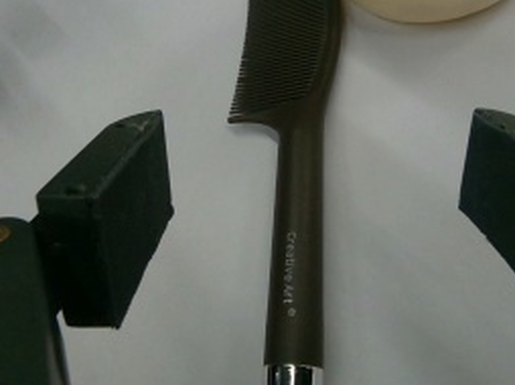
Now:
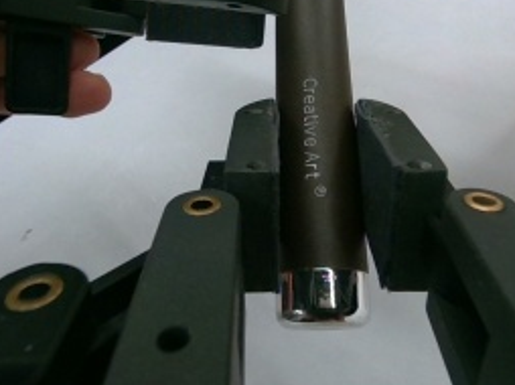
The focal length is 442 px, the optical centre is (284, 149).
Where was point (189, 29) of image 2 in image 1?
out of view
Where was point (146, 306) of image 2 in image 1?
on the gripper
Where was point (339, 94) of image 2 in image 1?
moved
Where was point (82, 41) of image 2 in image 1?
out of view
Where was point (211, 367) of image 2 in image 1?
on the gripper
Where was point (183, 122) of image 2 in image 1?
out of view
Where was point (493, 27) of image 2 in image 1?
out of view
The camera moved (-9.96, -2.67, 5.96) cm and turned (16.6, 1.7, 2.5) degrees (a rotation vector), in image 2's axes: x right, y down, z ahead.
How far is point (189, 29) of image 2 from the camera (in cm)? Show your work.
In image 1: out of view, so can't triangulate
Estimated depth: about 14.9 cm
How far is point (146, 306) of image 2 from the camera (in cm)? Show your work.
In image 1: it moves with the camera, so can't triangulate
Estimated depth: about 5.0 cm
